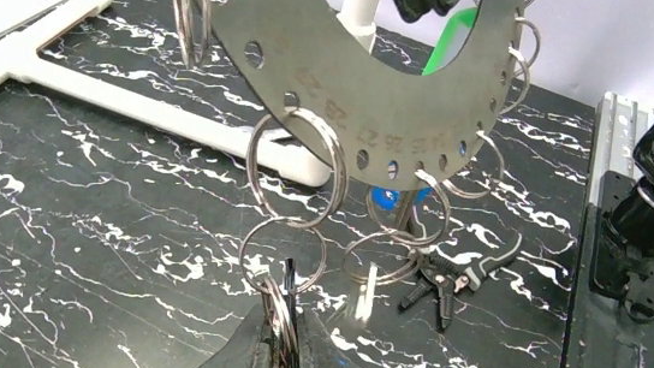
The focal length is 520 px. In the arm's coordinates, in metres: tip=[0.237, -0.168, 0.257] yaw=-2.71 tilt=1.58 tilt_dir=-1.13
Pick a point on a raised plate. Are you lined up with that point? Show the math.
Raised plate: at (357, 94)
Where the gripper would land if it went straight down: (284, 315)
Error right in the picture ≈ 0.006 m
Error up in the picture ≈ 0.010 m
Picture right, in the arm's axes = (cos(yaw), sin(yaw)) = (cos(-2.71), sin(-2.71)) = (-0.908, -0.418)
Picture up, in the arm's axes = (-sin(yaw), cos(yaw)) = (0.418, -0.908)
Move = error right · picture right + error up · picture up = 0.006 · (-0.908, -0.418) + 0.010 · (0.418, -0.908) = (-0.001, -0.012) m
Target = tip + move = (0.237, -0.168) + (-0.001, -0.012) = (0.236, -0.180) m
Length of the move = √((-0.001)² + (-0.012)²) = 0.012 m
Lined up (within 0.02 m)? 0.012 < 0.02, so yes
